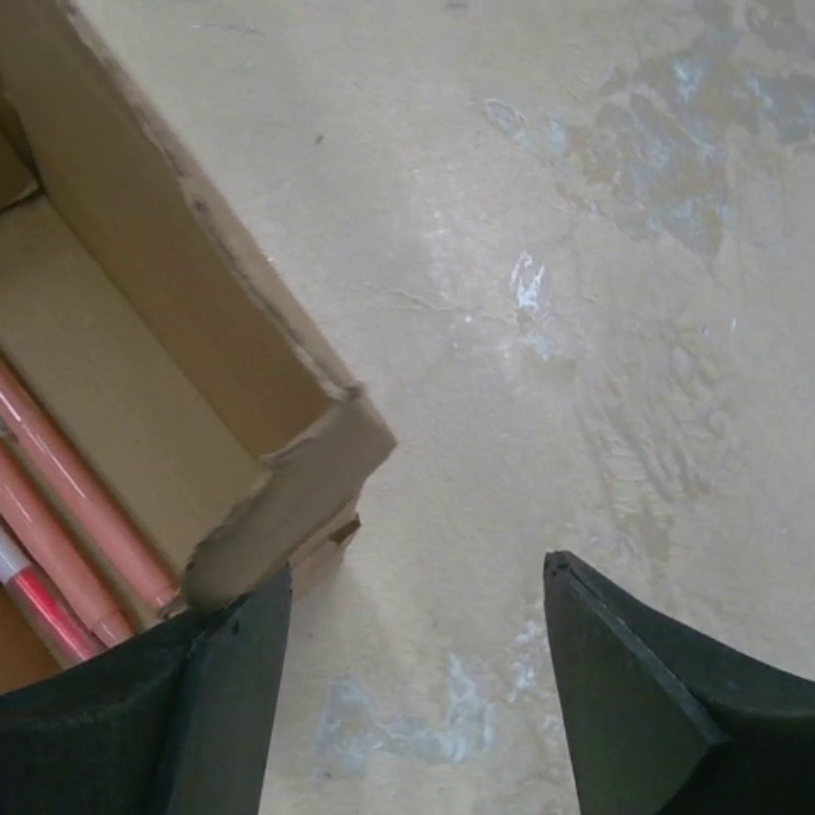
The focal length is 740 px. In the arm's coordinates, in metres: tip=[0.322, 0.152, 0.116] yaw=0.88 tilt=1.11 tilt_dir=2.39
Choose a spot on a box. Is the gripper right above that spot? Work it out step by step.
Box: at (31, 202)
Where the gripper would land: (380, 639)
Error right in the image ≈ -0.129 m
Error up in the image ≈ 0.150 m
Image right, in the arm's axes = (cos(yaw), sin(yaw)) = (cos(0.88), sin(0.88)) = (0.637, 0.771)
Image up, in the arm's axes = (-sin(yaw), cos(yaw)) = (-0.771, 0.637)
Move = error right × image right + error up × image up = -0.129 × (0.637, 0.771) + 0.150 × (-0.771, 0.637) = (-0.198, -0.004) m
Goal = tip + move = (0.322, 0.152) + (-0.198, -0.004) = (0.124, 0.148) m
Length of the move = √((-0.198)² + (-0.004)²) = 0.198 m
Lined up (within 0.02 m)? 0.198 ≥ 0.02, so no
